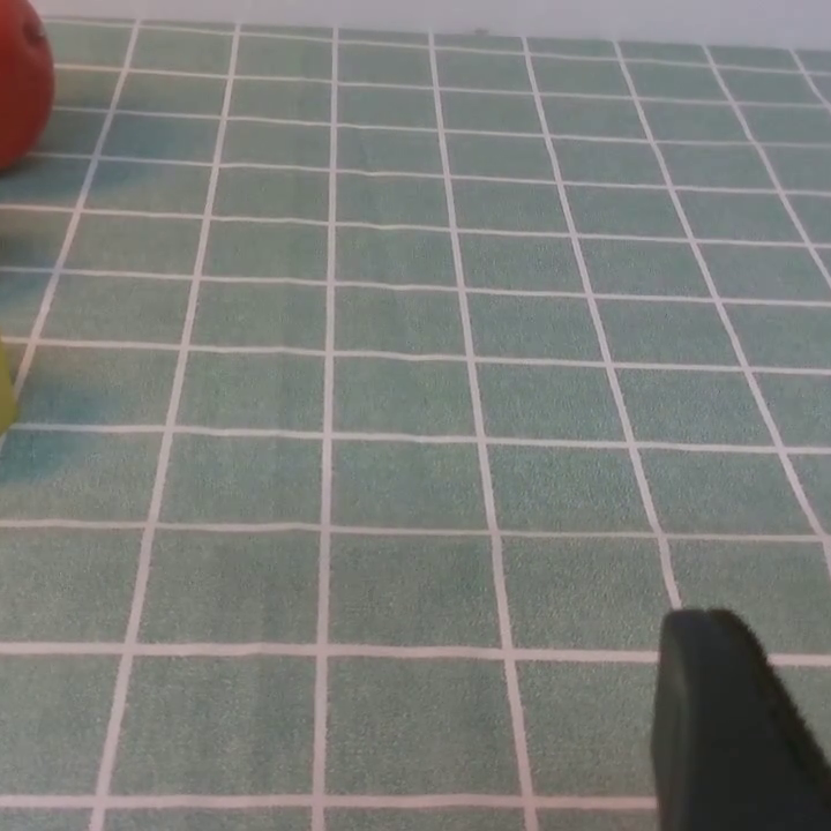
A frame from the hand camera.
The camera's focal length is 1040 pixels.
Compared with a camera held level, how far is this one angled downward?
43 deg
